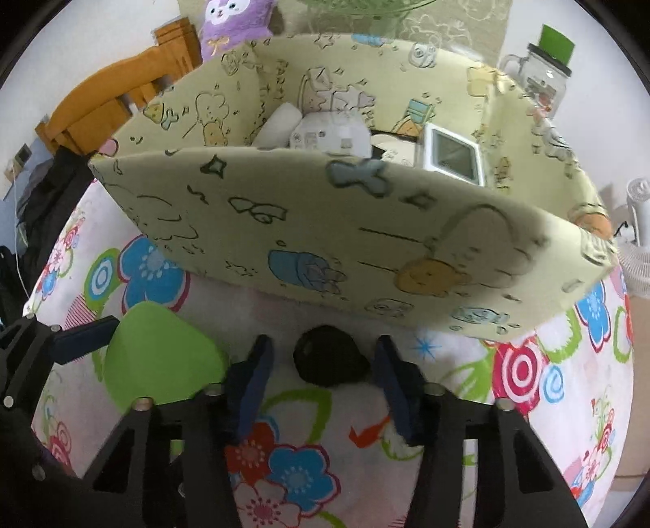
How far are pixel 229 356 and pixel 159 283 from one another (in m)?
0.076

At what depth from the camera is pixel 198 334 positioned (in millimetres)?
113

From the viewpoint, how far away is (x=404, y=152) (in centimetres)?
15.9

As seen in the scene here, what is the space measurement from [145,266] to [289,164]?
16.4 cm

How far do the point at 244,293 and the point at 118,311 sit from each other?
10.6 centimetres

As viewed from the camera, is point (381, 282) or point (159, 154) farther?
point (381, 282)

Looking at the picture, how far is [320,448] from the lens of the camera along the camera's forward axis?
0.105 m

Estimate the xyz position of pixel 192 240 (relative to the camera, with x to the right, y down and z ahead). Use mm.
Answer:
(-52, -15, 89)

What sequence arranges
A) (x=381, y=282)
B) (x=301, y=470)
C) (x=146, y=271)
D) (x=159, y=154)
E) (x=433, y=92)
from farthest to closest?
1. (x=146, y=271)
2. (x=433, y=92)
3. (x=301, y=470)
4. (x=381, y=282)
5. (x=159, y=154)

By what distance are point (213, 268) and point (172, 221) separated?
3.9 centimetres

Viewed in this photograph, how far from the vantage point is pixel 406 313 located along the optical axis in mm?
100

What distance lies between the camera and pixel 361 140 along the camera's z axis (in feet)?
0.410

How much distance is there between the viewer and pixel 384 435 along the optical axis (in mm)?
106

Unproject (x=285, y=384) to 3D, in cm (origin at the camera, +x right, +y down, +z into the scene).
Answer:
(-1.9, 5.4, 11.9)

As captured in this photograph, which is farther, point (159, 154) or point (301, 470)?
point (301, 470)

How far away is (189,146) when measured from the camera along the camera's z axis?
10.8 cm

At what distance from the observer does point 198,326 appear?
0.133 m
